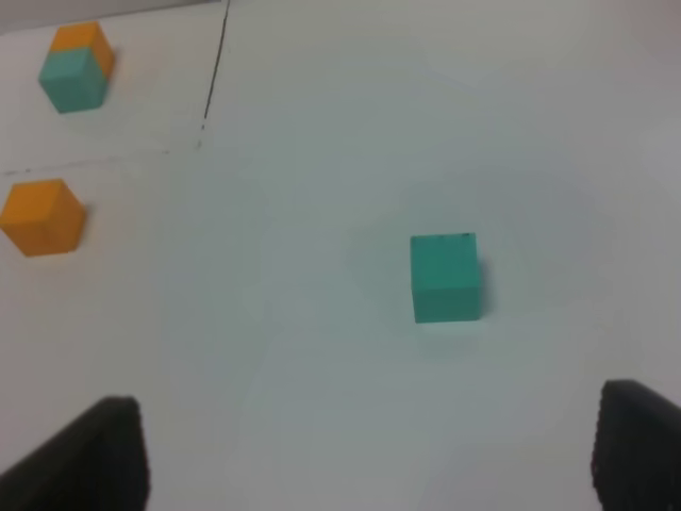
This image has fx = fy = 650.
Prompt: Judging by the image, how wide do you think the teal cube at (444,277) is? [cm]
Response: Approximately 4.1 centimetres.

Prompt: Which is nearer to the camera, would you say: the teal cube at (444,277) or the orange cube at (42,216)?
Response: The teal cube is in front.

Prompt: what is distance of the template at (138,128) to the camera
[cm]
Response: 56.6 centimetres, roughly.

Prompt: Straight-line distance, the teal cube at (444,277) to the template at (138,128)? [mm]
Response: Estimated: 324 millimetres.

